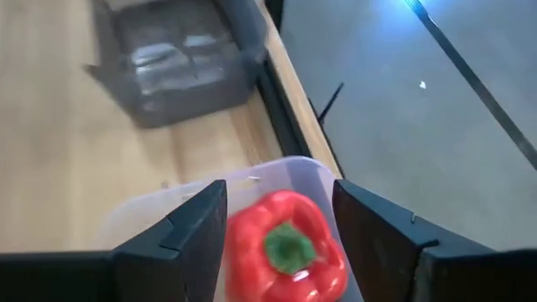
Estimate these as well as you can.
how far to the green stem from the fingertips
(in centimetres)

5.8 cm

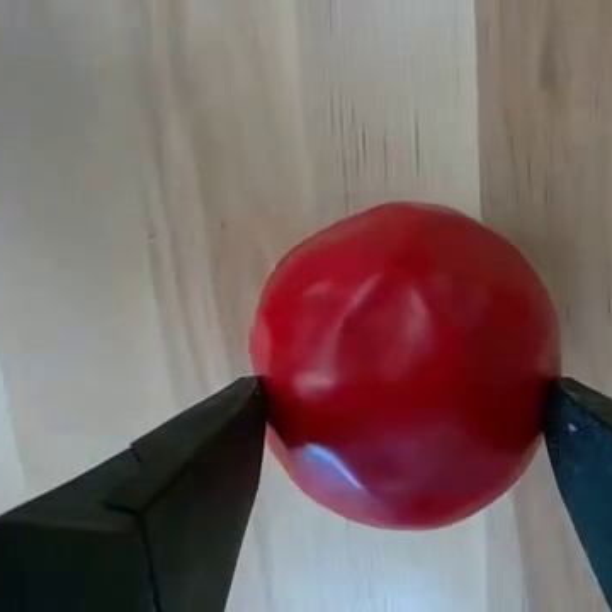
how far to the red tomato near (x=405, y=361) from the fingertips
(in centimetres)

1.8 cm

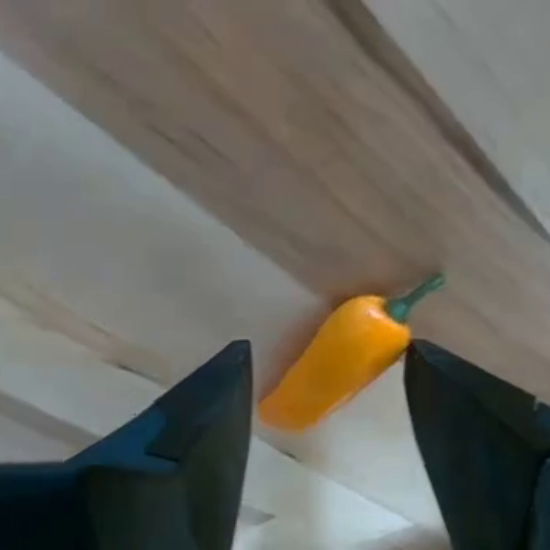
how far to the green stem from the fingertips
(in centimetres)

1.8 cm

